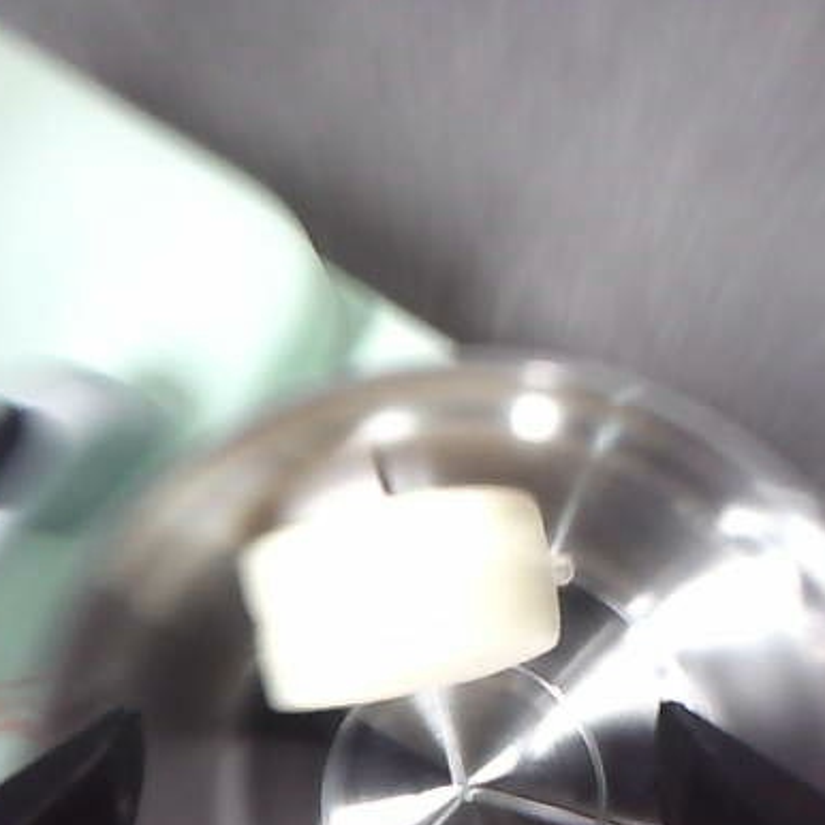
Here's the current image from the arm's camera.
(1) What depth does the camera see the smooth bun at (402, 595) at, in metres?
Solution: I'd say 0.168m.
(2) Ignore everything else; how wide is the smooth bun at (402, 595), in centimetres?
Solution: I'd estimate 3.5cm.
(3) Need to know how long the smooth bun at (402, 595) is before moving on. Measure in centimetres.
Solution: Roughly 5.6cm.
